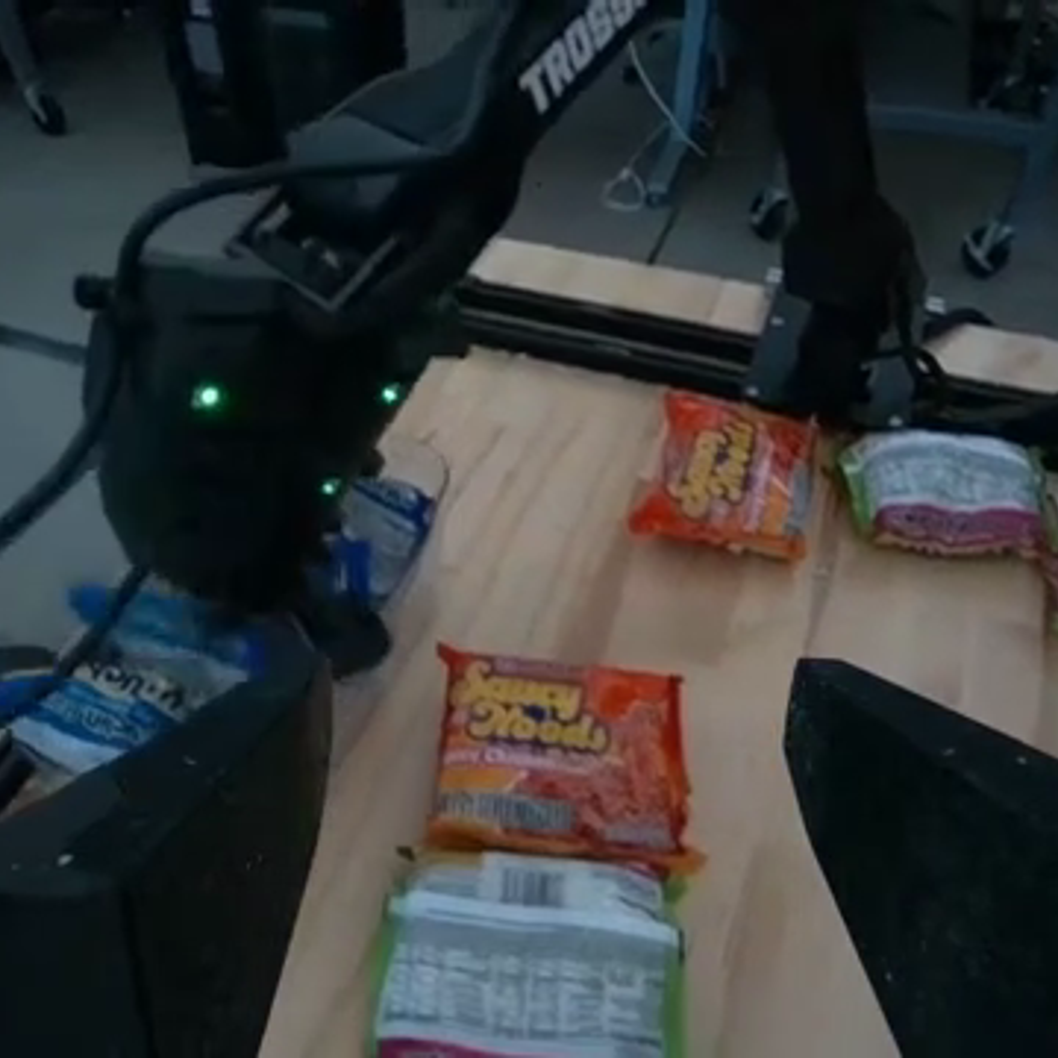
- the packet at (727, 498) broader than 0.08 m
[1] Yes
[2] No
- [1]
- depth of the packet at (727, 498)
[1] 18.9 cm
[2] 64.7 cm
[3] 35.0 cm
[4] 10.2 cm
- [2]
